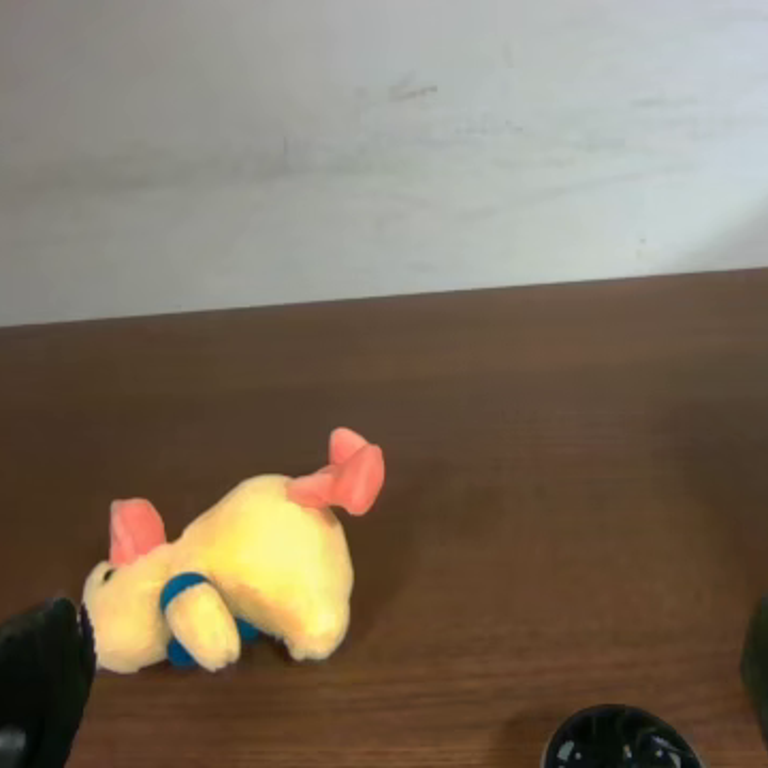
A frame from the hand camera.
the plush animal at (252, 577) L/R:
left
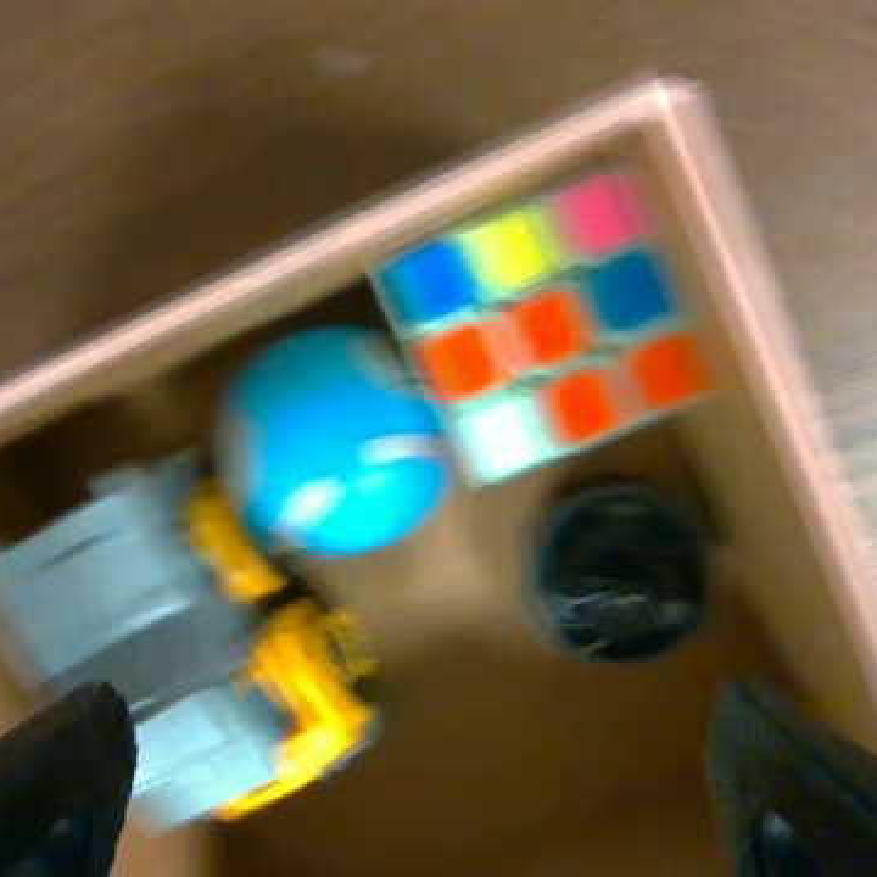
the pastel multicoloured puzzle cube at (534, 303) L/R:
right
